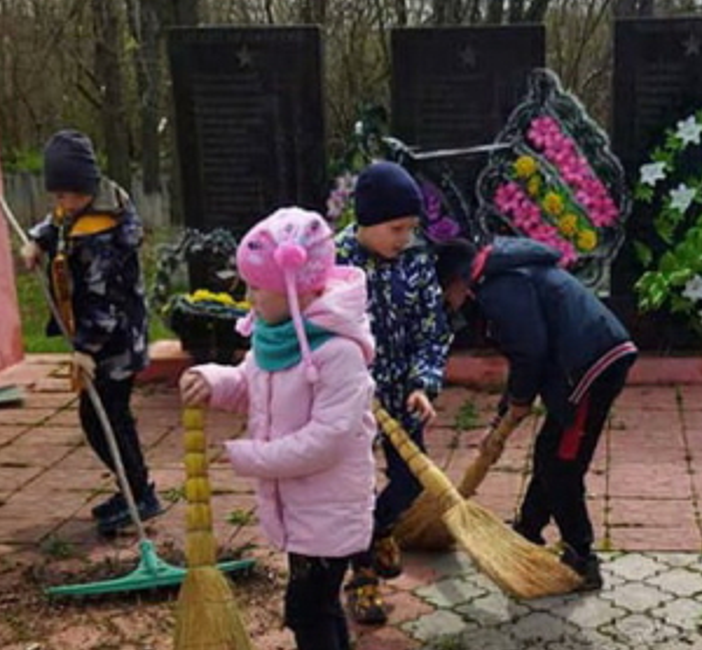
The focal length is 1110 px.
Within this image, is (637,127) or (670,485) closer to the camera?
(670,485)

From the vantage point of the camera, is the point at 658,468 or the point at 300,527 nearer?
the point at 300,527

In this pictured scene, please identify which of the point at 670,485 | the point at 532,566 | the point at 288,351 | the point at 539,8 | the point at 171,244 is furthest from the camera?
the point at 539,8

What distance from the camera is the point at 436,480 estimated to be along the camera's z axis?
330 centimetres

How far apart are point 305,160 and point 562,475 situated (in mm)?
3546

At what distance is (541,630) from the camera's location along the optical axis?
3.56 meters

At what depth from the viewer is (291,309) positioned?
2674 millimetres

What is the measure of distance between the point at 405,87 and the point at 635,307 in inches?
76.5

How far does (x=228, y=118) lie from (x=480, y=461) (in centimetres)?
342

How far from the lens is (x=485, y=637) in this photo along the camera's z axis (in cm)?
354

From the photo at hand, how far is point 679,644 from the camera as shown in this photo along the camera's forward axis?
3393 millimetres

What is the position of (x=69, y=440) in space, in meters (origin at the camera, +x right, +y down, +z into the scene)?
(-1.43, 0.59, 5.90)

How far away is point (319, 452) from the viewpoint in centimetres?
267

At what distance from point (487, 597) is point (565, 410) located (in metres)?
0.71

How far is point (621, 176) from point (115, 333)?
342cm

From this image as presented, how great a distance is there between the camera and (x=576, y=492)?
12.4 feet

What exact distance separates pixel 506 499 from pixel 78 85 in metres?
10.2

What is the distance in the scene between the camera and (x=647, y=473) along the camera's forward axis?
195 inches

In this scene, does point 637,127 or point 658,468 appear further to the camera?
point 637,127

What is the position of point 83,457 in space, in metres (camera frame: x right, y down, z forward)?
(-1.29, 0.64, 5.63)

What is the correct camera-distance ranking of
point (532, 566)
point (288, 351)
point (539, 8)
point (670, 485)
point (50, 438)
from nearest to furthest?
point (288, 351) < point (532, 566) < point (670, 485) < point (50, 438) < point (539, 8)

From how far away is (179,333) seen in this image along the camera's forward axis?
273 inches

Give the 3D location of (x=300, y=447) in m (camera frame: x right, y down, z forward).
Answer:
(-0.11, 0.29, 2.66)
